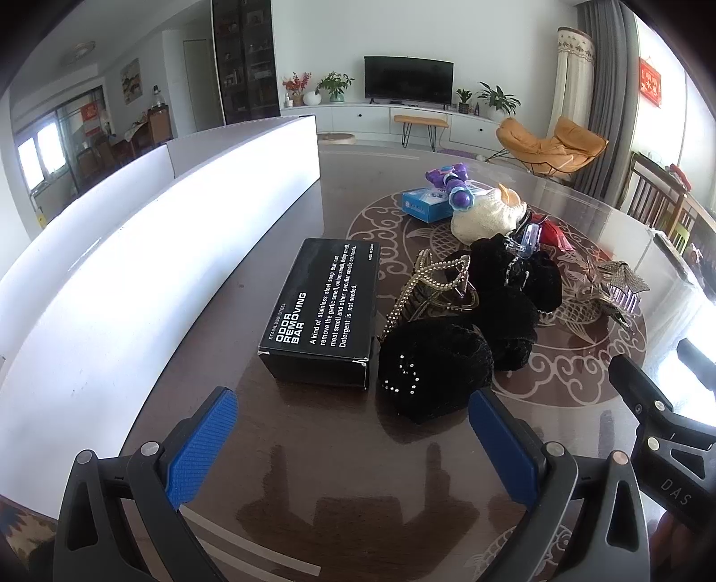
Operator: To slide the long white bin seen at (148, 250) toward the centre of the photo, which side of it should you push on, left or right?
Robot: left
Operator: Looking at this photo's reflection in a mirror, which side of the picture is the long white bin seen at (148, 250) on, left or right?
Robot: right
